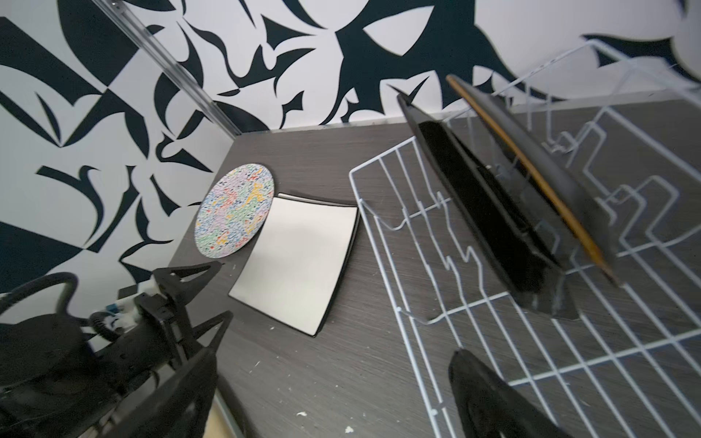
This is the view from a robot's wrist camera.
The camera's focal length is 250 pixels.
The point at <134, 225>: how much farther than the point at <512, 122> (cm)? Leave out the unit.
44.0

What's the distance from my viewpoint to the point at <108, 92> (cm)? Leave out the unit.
57.2

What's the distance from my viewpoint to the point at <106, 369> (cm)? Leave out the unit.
25.1

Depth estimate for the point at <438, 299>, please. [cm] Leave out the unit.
34.8

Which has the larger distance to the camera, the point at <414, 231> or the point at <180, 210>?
point at <180, 210>

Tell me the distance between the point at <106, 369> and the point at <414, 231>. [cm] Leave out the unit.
41.6

